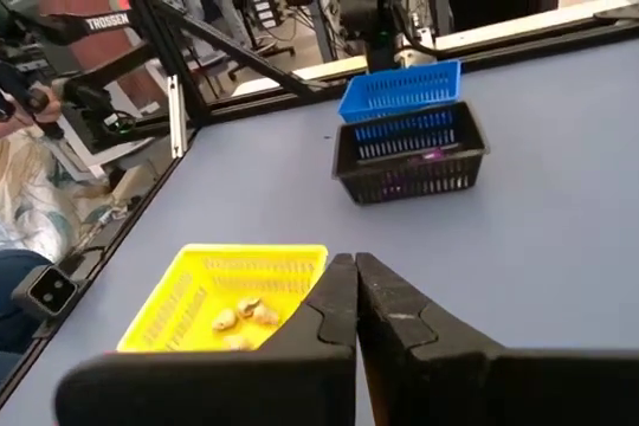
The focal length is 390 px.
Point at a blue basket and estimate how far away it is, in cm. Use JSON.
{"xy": [399, 90], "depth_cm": 56.1}
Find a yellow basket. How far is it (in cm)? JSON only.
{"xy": [217, 273], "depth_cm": 37.9}
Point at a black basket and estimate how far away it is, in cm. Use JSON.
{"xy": [425, 135], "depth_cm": 46.6}
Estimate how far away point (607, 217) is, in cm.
33.9
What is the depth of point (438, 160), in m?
0.377
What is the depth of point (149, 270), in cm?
46.5
